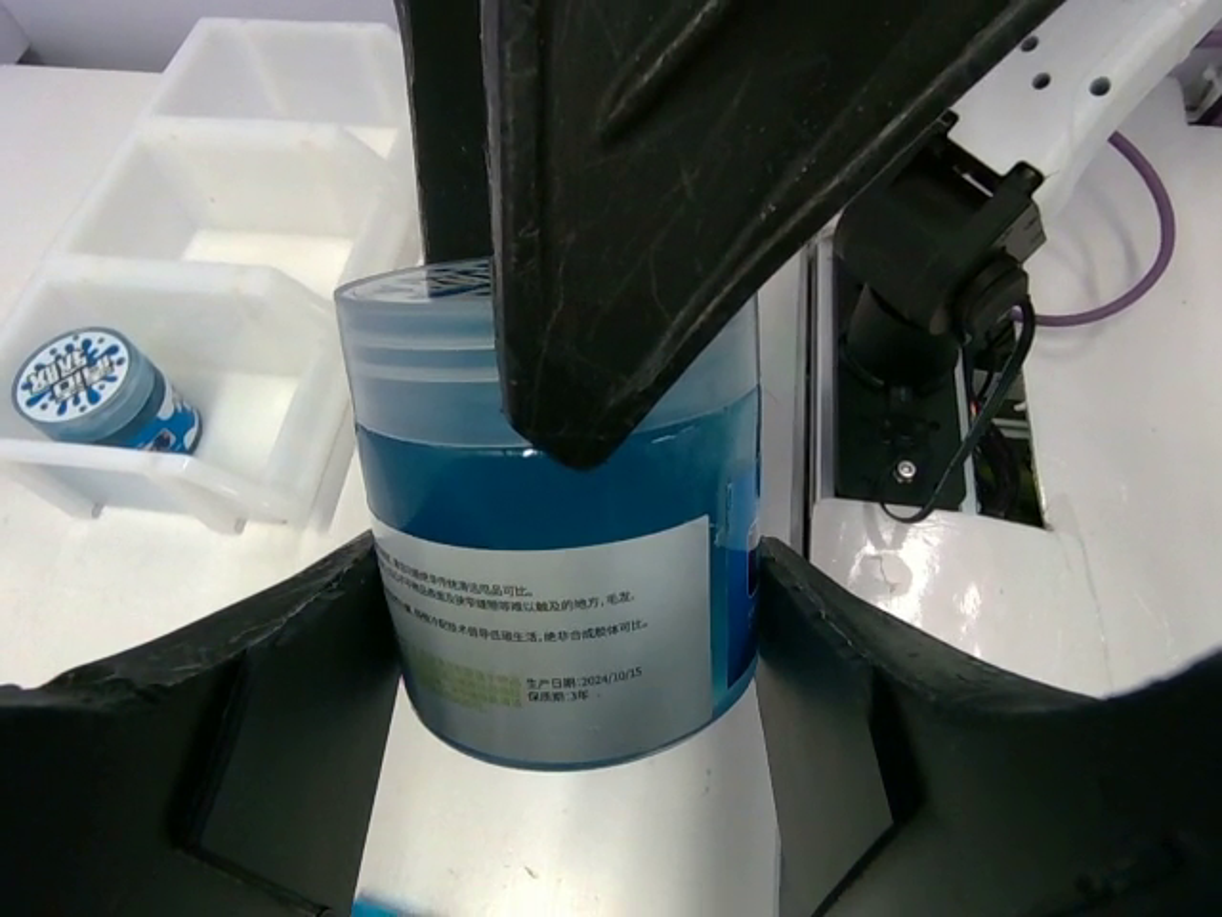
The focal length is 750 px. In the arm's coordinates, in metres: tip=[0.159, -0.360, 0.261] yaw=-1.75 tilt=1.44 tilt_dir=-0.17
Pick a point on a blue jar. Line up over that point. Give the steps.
Blue jar: at (575, 606)
Going straight down, the gripper lands at: (580, 549)
Error right in the picture ≈ 0.002 m
Error up in the picture ≈ -0.024 m
Picture right, in the arm's axes = (cos(yaw), sin(yaw)) = (cos(-1.75), sin(-1.75)) = (-0.178, -0.984)
Picture up, in the arm's axes = (-sin(yaw), cos(yaw)) = (0.984, -0.178)
Move = error right · picture right + error up · picture up = 0.002 · (-0.178, -0.984) + (-0.024) · (0.984, -0.178) = (-0.024, 0.002) m
Target = tip + move = (0.159, -0.360) + (-0.024, 0.002) = (0.135, -0.358) m
Length of the move = √((-0.024)² + 0.002²) = 0.024 m
Lined up to begin with (within 0.02 m)? 0.024 ≥ 0.02, so no
